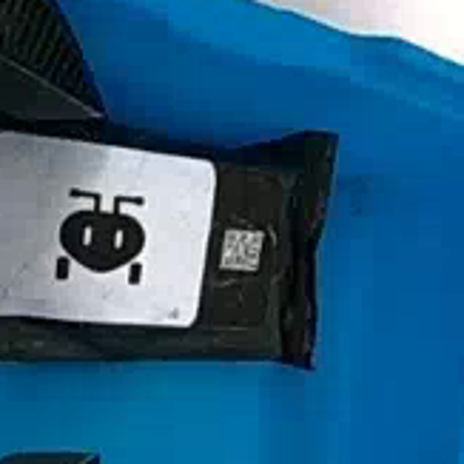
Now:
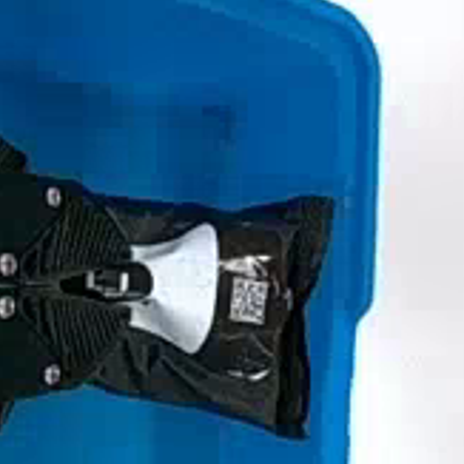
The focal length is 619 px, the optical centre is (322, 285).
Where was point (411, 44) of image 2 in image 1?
out of view
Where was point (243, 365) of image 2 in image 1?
moved
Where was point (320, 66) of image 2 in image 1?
out of view
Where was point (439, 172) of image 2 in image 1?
out of view
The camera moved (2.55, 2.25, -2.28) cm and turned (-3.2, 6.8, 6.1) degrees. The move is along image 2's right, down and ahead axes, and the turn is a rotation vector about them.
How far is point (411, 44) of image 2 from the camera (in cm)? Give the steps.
In image 1: out of view, so can't triangulate
Depth by eye ≈ 36.1 cm
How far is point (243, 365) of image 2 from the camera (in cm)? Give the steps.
In image 1: it moved, so can't triangulate
Depth by eye ≈ 23.7 cm
